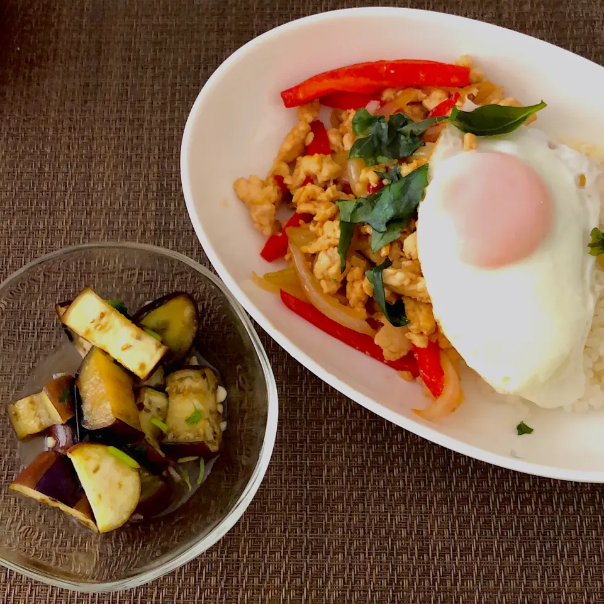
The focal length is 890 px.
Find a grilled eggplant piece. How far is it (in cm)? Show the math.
Pixel: (114, 334)
Edges: (71, 302), (156, 365)
Apparent span = sqrt((156 - 71)^2 + (365 - 302)^2) = 106 px
True span: about 3.6 cm
Depth = focal length * true span / apparent span = 890 * 3.6 / 106 = 30.2 cm
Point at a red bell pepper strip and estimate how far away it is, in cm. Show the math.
Pixel: (377, 78)
Edges: (281, 93), (466, 68)
Apparent span = sqrt((466 - 281)^2 + (93 - 68)^2) = 187 px
True span: about 7.2 cm
Depth = focal length * true span / apparent span = 890 * 7.2 / 187 = 34.3 cm
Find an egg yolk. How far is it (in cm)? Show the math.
Pixel: (497, 208)
Edges: (479, 153), (512, 262)
Apparent span = sqrt((512 - 479)^2 + (262 - 153)^2) = 114 px
True span: about 4.0 cm
Depth = focal length * true span / apparent span = 890 * 4.0 / 114 = 31.2 cm
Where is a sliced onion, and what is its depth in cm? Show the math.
Pixel: (325, 299)
Edges: (287, 229), (368, 335)
Apparent span = sqrt((368 - 287)^2 + (335 - 229)^2) = 133 px
True span: about 4.9 cm
Depth = focal length * true span / apparent span = 890 * 4.9 / 133 = 32.8 cm
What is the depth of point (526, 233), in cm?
31.1
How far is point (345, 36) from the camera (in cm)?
34.6
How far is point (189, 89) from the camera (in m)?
0.376
